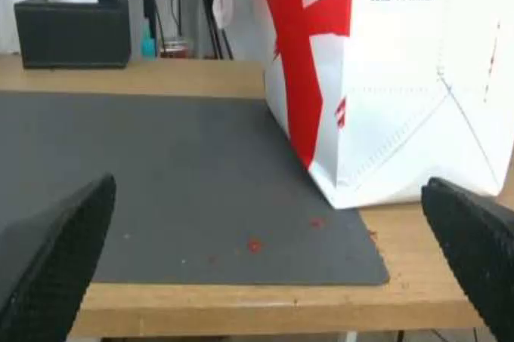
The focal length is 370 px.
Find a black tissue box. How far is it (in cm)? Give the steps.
Position in the image: (82, 35)
Edge pixels: (18, 33), (129, 33)
Size in the image = 129 - 18 = 111 px
Physical size ≈ 20.0 cm
Depth = focal length × physical size / size in the image = 370 × 20.0 / 111 = 66.7 cm
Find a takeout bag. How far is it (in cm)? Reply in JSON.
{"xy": [399, 20], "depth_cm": 30.4}
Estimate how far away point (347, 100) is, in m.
0.32
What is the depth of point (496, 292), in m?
0.09
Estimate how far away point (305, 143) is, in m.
0.36
